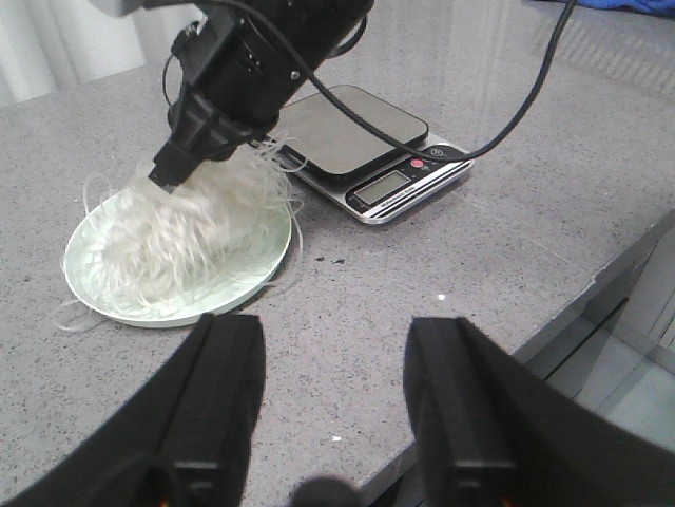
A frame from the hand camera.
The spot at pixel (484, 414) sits 8.6 cm from the camera.
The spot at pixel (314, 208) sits 48.5 cm from the camera.
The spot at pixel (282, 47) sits 29.0 cm from the camera.
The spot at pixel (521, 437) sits 7.7 cm from the camera.
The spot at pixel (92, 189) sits 52.0 cm from the camera.
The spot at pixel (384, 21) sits 85.5 cm from the camera.
